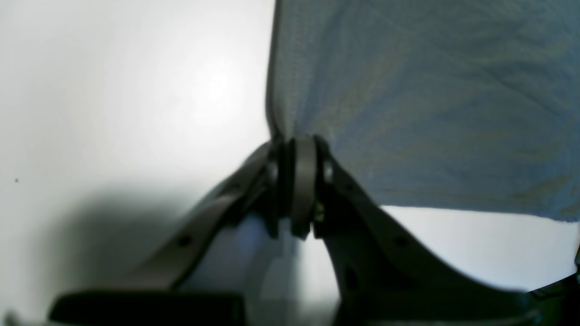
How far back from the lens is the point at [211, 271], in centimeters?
Seen from the camera, the point at [211, 271] lies at a depth of 6.2 centimeters.
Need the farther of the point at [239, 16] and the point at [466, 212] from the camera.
Of the point at [239, 16] and the point at [466, 212], the one sitting further away is the point at [466, 212].
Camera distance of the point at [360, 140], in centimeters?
Seen from the camera, the point at [360, 140] lies at a depth of 14.5 centimeters.
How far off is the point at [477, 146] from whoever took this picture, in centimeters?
The photo places the point at [477, 146] at a depth of 17.4 centimeters.
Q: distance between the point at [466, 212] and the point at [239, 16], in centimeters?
Measured point to point, the point at [466, 212] and the point at [239, 16] are 21.3 centimeters apart.
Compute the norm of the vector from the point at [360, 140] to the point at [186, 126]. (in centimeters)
As the crow flies, the point at [360, 140] to the point at [186, 126] is 9.5 centimeters.
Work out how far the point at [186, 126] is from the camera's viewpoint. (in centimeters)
The distance from the camera to the point at [186, 126] is 12.3 centimeters.
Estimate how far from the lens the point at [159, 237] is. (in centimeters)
From the lens, the point at [159, 237] is about 12.2 centimeters away.
